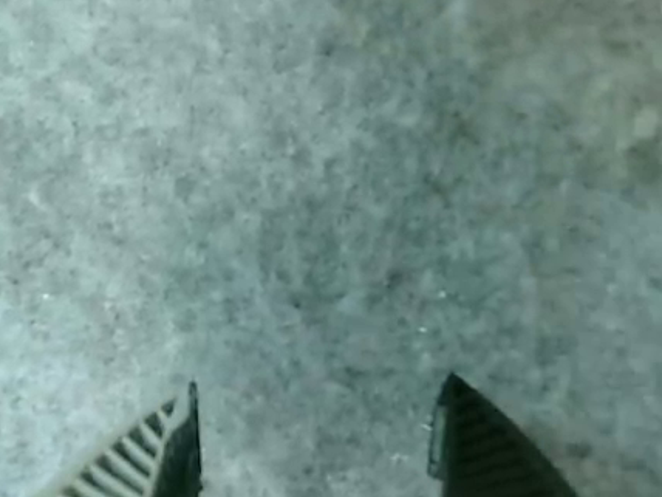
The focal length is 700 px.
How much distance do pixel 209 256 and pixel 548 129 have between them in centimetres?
6.6

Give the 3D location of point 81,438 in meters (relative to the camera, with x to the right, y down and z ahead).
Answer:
(-0.048, 0.037, 0.130)

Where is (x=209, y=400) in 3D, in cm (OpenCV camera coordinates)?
(-2.3, 2.9, 13.1)

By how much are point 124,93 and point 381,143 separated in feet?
0.156

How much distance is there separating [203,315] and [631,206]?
0.267 feet

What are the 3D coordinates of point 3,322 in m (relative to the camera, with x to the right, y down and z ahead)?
(-0.062, 0.014, 0.128)

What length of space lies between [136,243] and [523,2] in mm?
82

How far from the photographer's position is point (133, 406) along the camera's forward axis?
130mm

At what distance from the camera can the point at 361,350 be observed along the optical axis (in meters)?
0.132

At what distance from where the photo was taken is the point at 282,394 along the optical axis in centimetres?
13.2

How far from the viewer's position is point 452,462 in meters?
0.104

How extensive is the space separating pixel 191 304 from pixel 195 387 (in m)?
0.016

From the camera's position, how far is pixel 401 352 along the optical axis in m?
0.133

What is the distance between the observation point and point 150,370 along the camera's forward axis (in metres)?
0.130

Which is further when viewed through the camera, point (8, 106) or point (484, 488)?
point (8, 106)

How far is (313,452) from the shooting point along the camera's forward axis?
0.133 metres

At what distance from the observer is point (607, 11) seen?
0.131m

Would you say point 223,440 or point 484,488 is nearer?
point 484,488

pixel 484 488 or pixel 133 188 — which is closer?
pixel 484 488

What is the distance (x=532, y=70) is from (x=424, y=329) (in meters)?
0.050

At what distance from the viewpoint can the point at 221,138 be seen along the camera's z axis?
5.04 inches
